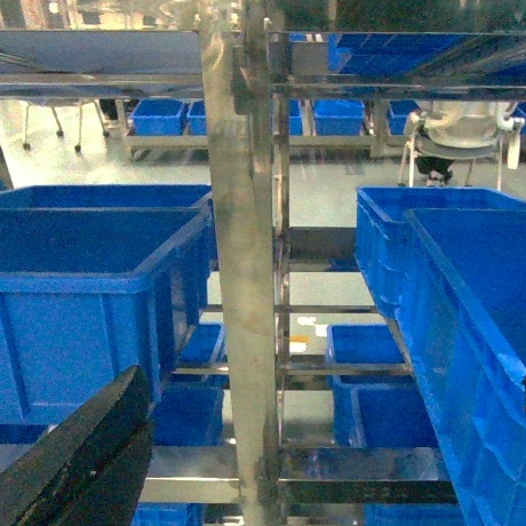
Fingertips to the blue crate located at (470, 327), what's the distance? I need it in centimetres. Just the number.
31.7
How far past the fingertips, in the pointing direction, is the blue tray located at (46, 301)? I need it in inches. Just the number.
11.4
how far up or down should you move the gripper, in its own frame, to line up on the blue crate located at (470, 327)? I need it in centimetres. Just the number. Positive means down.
16.4
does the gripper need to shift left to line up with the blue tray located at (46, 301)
yes
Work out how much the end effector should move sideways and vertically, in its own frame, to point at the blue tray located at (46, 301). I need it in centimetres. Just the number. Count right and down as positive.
-24.7, 17.2
